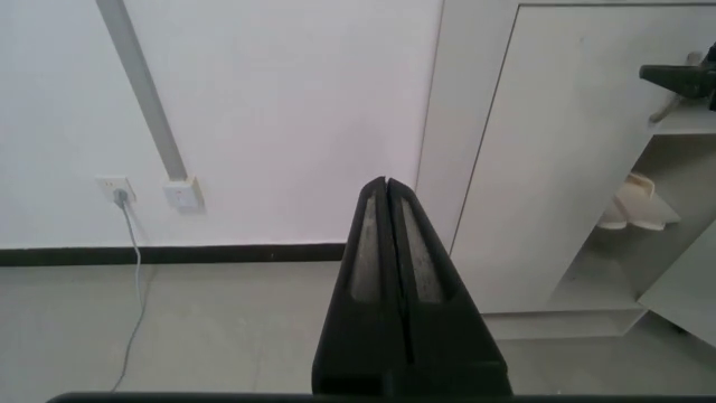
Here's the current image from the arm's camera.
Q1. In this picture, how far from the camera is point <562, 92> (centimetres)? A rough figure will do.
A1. 51 centimetres or so.

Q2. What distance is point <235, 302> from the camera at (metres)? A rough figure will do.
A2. 1.08 metres.

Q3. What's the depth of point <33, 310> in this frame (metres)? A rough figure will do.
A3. 1.06 metres.

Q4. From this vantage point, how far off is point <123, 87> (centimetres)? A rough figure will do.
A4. Approximately 80 centimetres.

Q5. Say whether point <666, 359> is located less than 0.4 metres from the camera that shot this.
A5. no

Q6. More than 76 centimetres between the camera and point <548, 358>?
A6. yes

